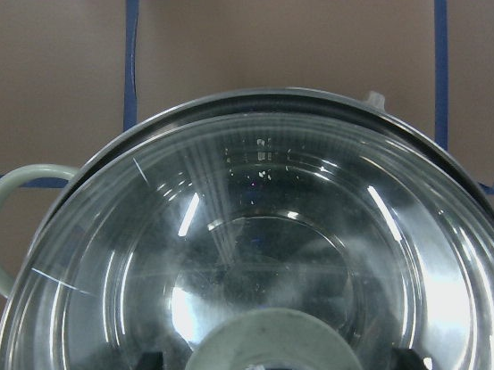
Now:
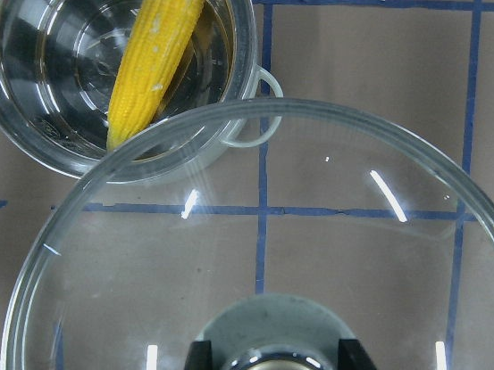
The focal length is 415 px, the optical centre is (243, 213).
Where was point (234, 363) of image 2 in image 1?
moved
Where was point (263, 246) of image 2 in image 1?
out of view
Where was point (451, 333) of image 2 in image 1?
out of view
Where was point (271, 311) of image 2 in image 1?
moved
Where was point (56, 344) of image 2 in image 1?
out of view
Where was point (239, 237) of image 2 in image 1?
out of view
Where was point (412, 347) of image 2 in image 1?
out of view
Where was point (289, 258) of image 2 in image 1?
out of view
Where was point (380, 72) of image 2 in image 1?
out of view
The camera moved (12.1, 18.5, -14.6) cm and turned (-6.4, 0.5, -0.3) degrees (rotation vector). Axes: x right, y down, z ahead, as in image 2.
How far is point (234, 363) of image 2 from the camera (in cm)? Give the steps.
In image 1: it moved, so can't triangulate
Depth ≈ 13.7 cm
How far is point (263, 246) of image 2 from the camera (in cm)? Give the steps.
In image 1: out of view, so can't triangulate
Depth ≈ 49.4 cm
